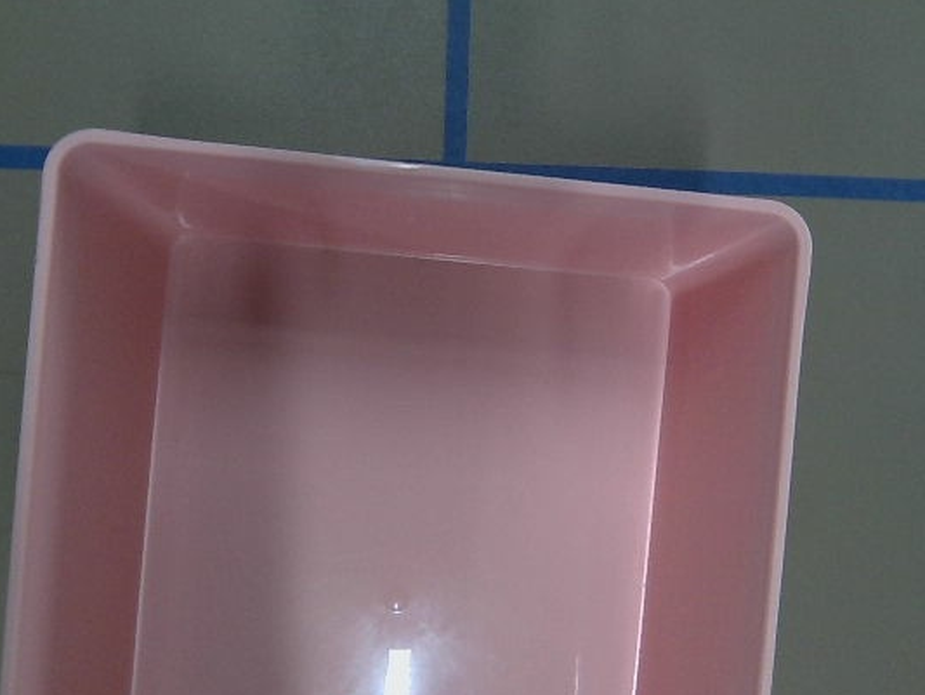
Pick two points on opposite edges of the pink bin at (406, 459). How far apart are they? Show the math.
Real size ≈ 24.5 cm
Edges: (20, 477), (780, 542)
Apparent size = √((780 − 20)² + (542 − 477)²) = 763 px
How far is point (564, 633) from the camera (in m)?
0.36
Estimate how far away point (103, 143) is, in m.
0.25
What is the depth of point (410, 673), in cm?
35.8
